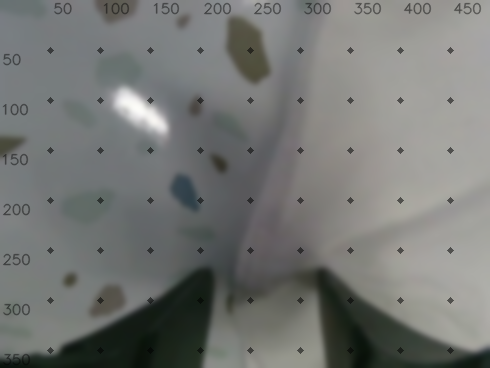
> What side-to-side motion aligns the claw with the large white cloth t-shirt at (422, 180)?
Right by 64mm.
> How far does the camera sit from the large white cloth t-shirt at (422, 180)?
Around 142mm.
